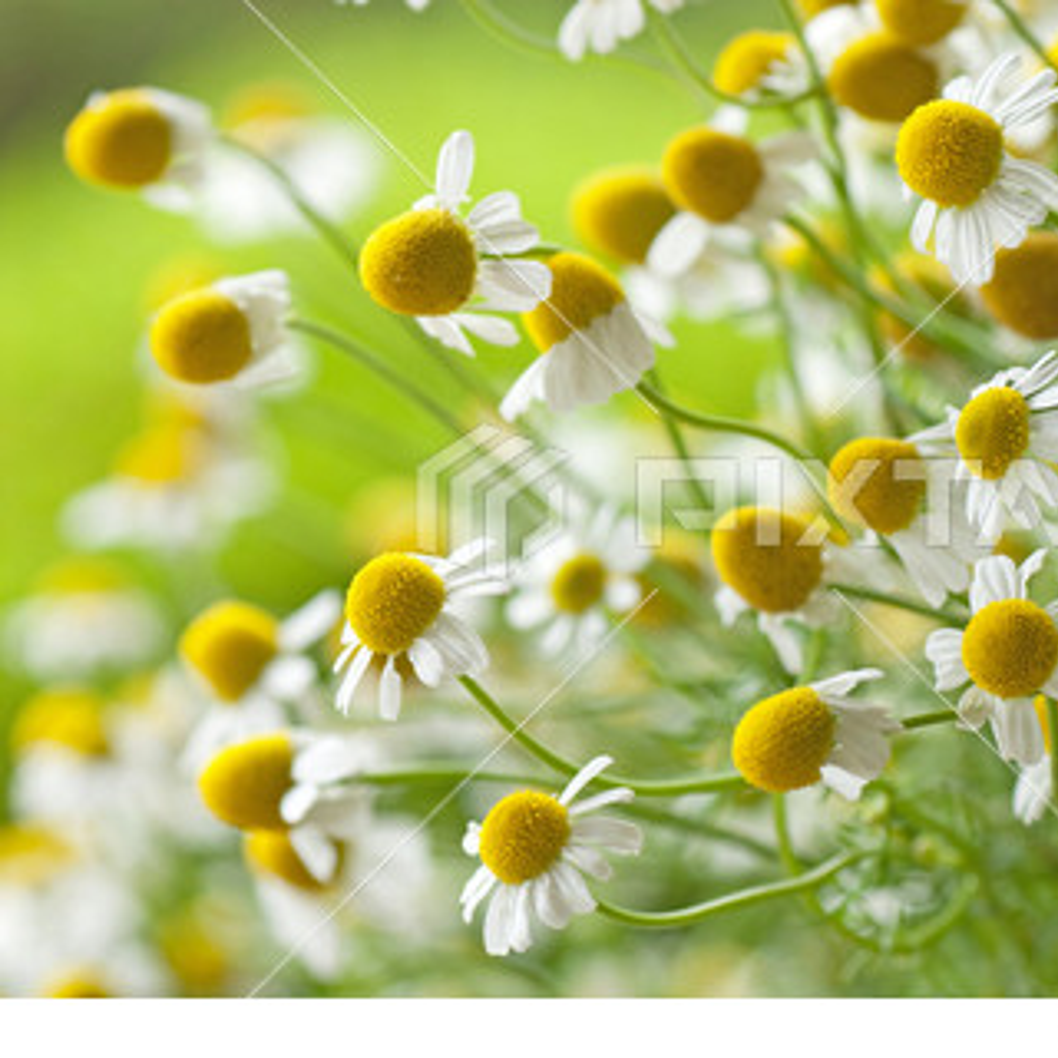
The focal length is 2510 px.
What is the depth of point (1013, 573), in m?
0.179
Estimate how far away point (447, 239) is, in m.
0.181
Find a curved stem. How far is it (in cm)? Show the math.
Location: (729, 900)
Edges: (603, 914), (857, 857)
Apparent size = sqrt((857 - 603)**2 + (914 - 857)**2) = 260 px
Actual size ~ 1.9 cm
Distance = focal length * actual size / apparent size = 2510 * 1.9 / 260 = 18.3 cm
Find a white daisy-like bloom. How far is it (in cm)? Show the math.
Location: (976, 166)
Edges: (953, 276), (1003, 57)
Apparent size = sqrt((1003 - 953)**2 + (276 - 57)**2) = 225 px
Actual size ~ 1.6 cm
Distance = focal length * actual size / apparent size = 2510 * 1.6 / 225 = 17.8 cm
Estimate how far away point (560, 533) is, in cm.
22.0
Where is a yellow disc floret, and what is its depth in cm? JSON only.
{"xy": [768, 557], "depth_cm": 18.8}
